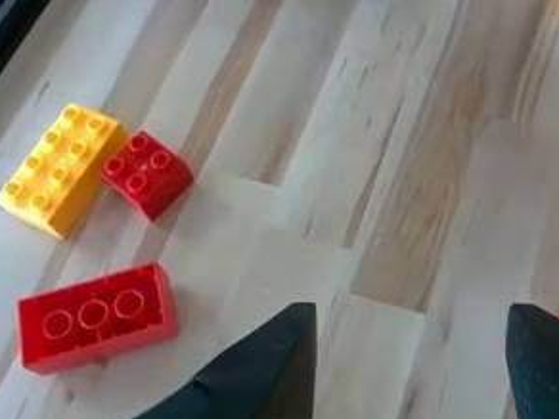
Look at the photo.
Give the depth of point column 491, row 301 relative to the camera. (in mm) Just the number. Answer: 285
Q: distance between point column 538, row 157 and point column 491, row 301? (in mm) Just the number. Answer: 86
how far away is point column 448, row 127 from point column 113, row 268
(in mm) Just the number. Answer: 190
